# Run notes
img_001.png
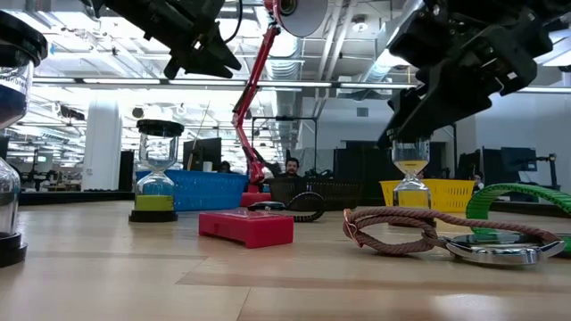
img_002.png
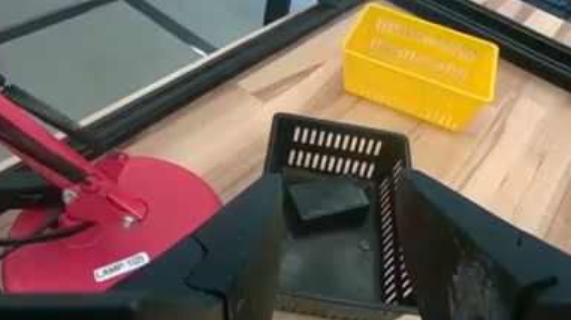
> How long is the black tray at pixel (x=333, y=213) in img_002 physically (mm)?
60 mm.
